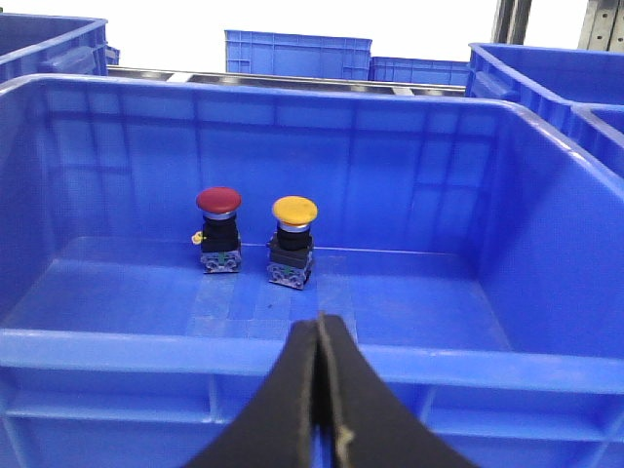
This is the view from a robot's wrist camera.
The red button located at (219, 202) and point (347, 227) are 130 millimeters apart.
distance from point (65, 337) to point (16, 289) is roughly 284 millimeters
Of point (604, 253) and the red button located at (219, 202), the more distant from the viewpoint is the red button located at (219, 202).
From the viewpoint of this photo, point (463, 370) is 145 millimeters away.
Relative to the camera, point (347, 227) sits at a depth of 466 millimeters.
The depth at point (282, 412) is 75 millimeters.
The estimated depth of point (16, 289) from the camera is 381 millimeters.
Point (44, 209) is at a depth of 419 millimeters.
